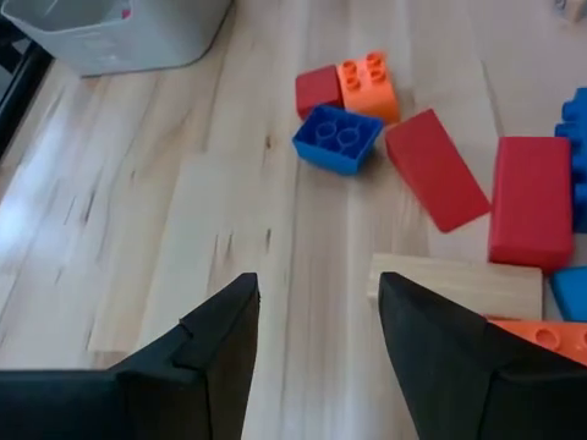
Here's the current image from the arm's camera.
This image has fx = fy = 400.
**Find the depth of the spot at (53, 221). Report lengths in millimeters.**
I'd estimate 322 millimeters.

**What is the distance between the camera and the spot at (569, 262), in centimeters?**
It's 17 centimeters away.

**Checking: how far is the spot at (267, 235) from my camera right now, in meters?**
0.25 meters, roughly.

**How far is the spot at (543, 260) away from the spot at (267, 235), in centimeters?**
That's roughly 15 centimeters.

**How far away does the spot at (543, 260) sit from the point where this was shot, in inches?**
Roughly 7 inches from the viewpoint.

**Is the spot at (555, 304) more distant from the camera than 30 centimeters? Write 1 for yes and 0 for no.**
0

